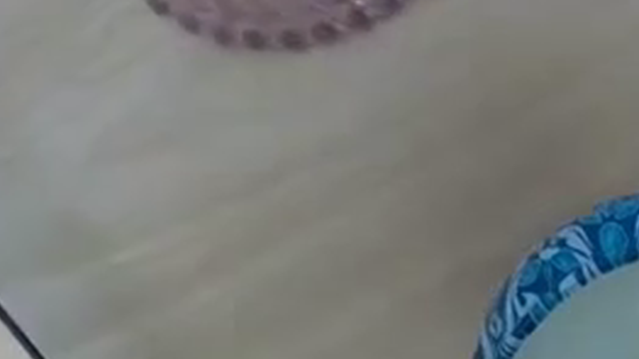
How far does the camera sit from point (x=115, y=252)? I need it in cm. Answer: ~14.6 centimetres
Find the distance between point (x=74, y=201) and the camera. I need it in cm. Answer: ~14.7 centimetres
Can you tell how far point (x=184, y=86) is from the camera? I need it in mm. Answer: ~141 millimetres
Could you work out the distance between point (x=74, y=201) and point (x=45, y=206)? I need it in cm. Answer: ~0.6 centimetres
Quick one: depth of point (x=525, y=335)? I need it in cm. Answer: ~9.9 centimetres
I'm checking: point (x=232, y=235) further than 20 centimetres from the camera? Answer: No
